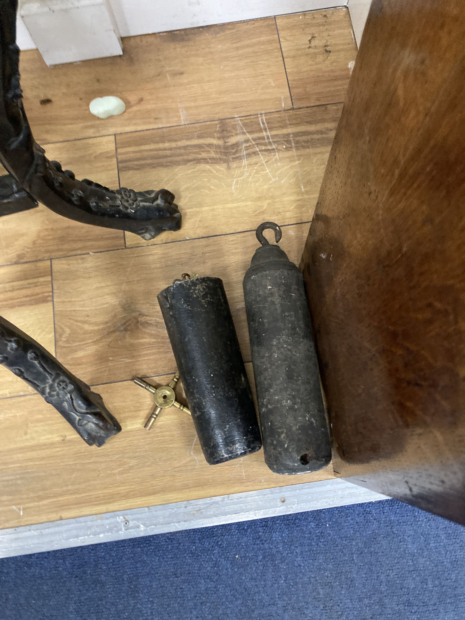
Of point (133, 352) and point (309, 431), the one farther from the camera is point (133, 352).
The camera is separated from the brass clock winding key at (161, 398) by 66.6 cm.
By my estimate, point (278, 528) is 67.8 cm from the camera.
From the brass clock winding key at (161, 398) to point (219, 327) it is 12.4 cm.
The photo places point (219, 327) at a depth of 60.5 cm.
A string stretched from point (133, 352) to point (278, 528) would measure 27.0 cm.
